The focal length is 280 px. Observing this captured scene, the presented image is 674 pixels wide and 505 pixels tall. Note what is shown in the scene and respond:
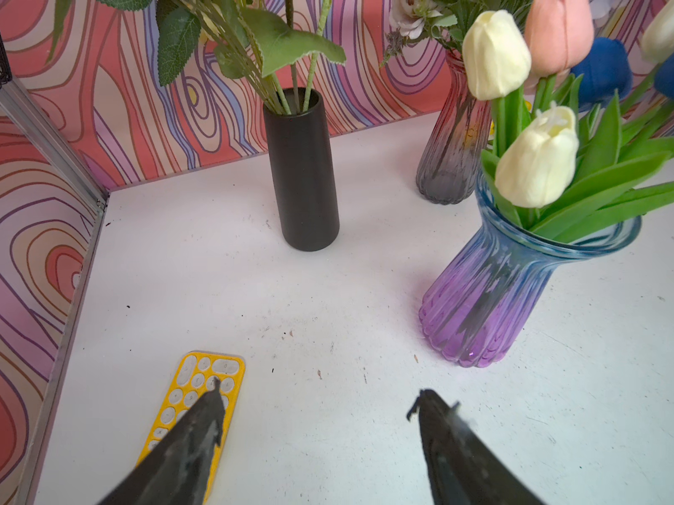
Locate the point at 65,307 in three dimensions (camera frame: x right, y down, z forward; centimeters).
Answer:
(-45.5, 8.7, 44.1)

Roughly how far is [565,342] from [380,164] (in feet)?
1.311

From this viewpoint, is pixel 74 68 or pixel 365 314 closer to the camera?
pixel 365 314

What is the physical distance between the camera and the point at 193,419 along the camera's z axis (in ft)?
0.256

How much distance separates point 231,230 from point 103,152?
1.073ft

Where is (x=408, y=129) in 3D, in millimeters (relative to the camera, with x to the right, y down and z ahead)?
(162, -265, 661)

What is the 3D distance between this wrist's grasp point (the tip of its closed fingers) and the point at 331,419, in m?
0.261

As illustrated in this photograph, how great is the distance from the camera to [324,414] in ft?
1.070

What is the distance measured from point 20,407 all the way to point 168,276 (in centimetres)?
22.7

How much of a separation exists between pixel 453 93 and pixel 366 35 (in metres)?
0.274

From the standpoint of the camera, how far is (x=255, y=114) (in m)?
0.592

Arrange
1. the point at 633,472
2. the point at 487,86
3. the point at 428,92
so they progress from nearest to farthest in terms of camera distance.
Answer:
the point at 487,86, the point at 633,472, the point at 428,92

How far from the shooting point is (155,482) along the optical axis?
0.197ft

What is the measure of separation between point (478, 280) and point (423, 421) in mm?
200

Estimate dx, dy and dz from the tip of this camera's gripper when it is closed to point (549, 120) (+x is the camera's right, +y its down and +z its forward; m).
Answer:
(0.102, -0.105, 0.038)

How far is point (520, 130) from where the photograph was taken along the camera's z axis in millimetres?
198

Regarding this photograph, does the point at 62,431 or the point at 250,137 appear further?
the point at 250,137

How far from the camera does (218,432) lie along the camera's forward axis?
10.3 centimetres

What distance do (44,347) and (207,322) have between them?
25.0 cm

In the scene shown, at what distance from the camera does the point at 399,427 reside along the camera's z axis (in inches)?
12.57

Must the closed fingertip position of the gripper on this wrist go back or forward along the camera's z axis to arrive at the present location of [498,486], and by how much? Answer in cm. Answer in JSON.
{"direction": "back", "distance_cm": 3.4}

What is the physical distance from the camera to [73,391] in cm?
34.1

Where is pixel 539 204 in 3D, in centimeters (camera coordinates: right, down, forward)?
(10.6, -2.4, 15.6)

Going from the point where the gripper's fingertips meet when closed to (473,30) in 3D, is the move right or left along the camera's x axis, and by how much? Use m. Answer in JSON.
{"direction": "right", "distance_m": 0.086}

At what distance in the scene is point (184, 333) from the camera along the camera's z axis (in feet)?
1.257

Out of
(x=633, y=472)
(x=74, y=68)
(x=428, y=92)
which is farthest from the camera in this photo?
(x=428, y=92)
